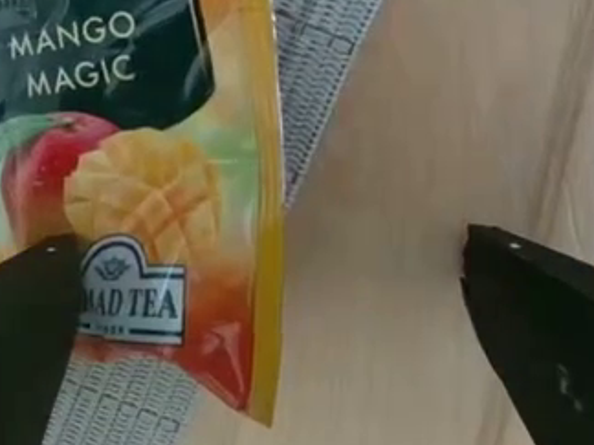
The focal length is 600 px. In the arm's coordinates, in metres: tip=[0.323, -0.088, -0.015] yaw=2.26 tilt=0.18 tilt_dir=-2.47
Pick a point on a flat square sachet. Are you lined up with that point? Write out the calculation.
Flat square sachet: at (109, 154)
Going straight down, the gripper lands at: (266, 244)
Offset right in the image ~ -0.026 m
Offset up in the image ~ 0.020 m
Image right, in the arm's axes = (cos(yaw), sin(yaw)) = (cos(2.26), sin(2.26)) = (-0.636, 0.772)
Image up, in the arm's axes = (-sin(yaw), cos(yaw)) = (-0.772, -0.636)
Move = offset right * image right + offset up * image up = -0.026 * (-0.636, 0.772) + 0.020 * (-0.772, -0.636) = (0.001, -0.033) m
Goal = tip + move = (0.323, -0.088) + (0.001, -0.033) = (0.324, -0.121) m
Length of the move = sqrt(0.001**2 + (-0.033)**2) = 0.033 m
Lined up (within 0.02 m)? 0.033 >= 0.02, so no
